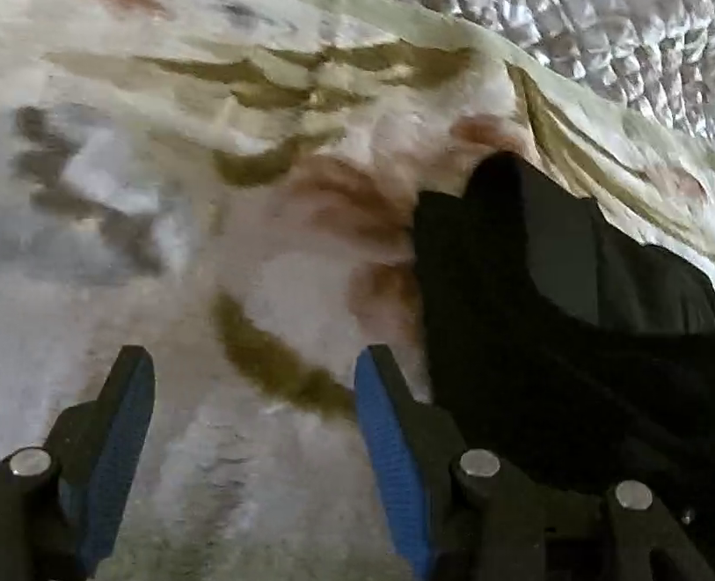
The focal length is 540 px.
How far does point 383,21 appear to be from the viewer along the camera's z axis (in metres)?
0.387

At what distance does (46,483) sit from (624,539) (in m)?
0.087

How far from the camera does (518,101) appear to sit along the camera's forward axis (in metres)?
0.363

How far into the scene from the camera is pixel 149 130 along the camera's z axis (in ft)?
0.668

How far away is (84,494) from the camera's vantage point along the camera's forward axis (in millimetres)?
69

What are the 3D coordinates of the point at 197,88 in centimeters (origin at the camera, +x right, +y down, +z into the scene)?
(-7.5, -9.6, 23.6)

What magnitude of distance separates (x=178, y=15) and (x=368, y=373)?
0.828 ft

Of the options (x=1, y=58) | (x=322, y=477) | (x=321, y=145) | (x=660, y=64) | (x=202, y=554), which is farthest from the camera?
(x=660, y=64)

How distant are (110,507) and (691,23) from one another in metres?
0.630

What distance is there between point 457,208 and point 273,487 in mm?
143

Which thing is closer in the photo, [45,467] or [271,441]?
[45,467]

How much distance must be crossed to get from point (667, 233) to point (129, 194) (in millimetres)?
368

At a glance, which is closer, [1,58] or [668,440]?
[668,440]

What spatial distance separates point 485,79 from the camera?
359 millimetres

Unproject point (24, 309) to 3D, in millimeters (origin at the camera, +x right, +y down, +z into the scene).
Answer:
(-94, 8, 134)

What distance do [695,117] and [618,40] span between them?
0.196 metres

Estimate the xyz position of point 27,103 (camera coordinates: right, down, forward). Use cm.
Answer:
(-13.1, -7.3, 17.7)

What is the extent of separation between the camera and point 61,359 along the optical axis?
0.132 metres

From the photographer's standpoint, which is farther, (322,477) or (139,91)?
(139,91)

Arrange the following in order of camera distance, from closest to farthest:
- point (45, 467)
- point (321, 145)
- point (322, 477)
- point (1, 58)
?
point (45, 467) → point (322, 477) → point (1, 58) → point (321, 145)

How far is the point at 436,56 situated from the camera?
0.377 m

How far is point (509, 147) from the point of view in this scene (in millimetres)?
309

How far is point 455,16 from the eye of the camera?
461 millimetres
